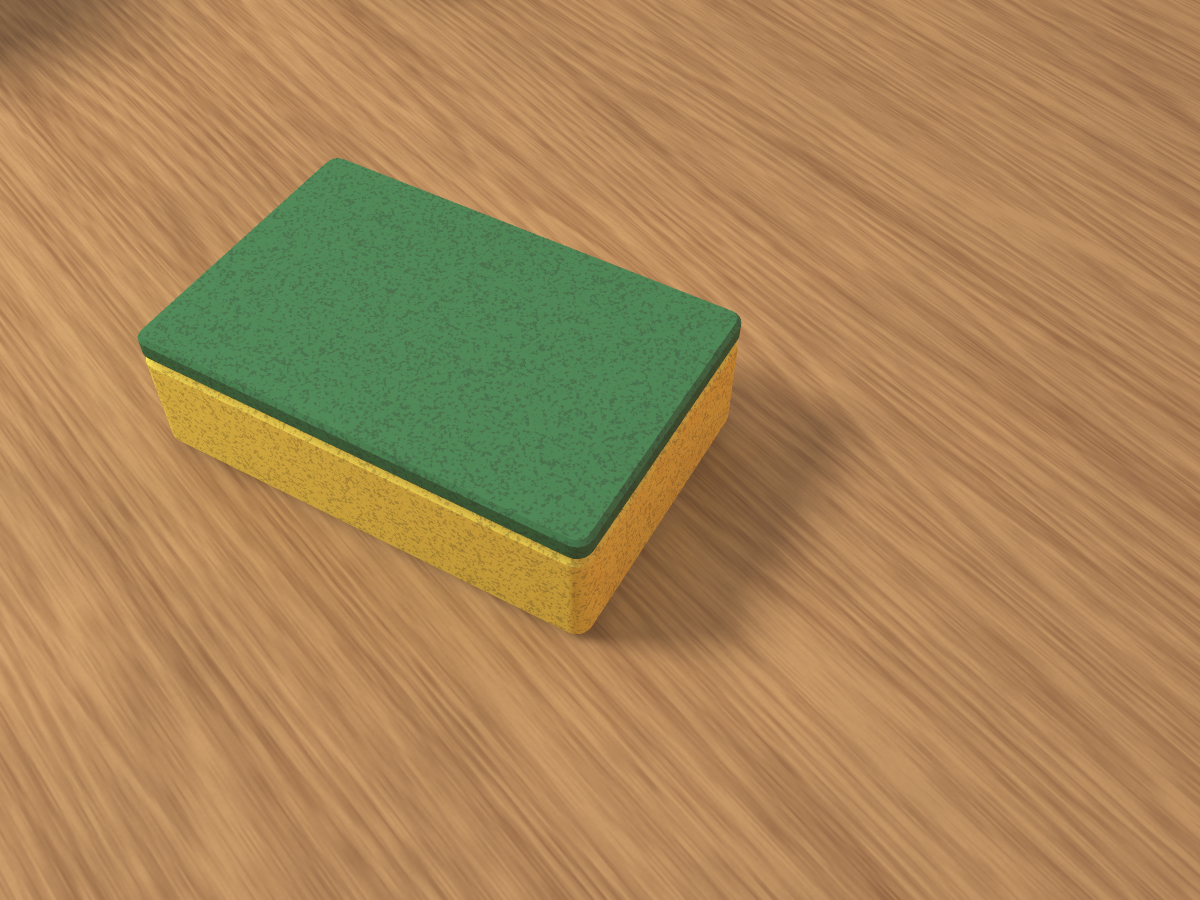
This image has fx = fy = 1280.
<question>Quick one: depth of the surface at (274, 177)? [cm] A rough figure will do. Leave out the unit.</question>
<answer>37</answer>
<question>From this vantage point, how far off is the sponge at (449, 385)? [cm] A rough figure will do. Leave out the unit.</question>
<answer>27</answer>
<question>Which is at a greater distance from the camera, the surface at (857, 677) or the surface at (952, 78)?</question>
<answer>surface at (952, 78)</answer>
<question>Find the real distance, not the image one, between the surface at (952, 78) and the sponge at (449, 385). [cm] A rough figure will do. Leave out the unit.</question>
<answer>22</answer>
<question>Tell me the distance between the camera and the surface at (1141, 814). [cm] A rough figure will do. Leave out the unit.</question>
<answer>25</answer>
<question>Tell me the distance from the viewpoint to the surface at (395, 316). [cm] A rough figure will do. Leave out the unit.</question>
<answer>29</answer>
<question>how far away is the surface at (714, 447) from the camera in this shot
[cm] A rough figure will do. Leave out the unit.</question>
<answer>31</answer>
